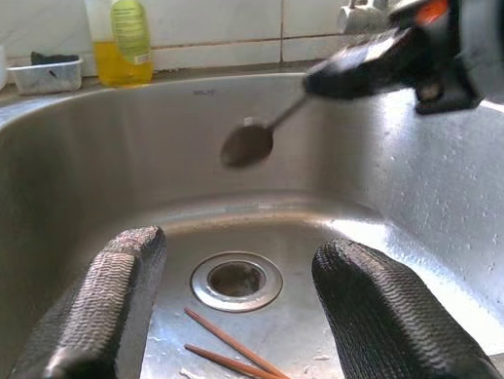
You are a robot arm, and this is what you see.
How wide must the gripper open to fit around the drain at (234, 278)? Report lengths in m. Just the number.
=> 0.101
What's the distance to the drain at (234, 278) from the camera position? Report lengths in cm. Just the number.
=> 46.1
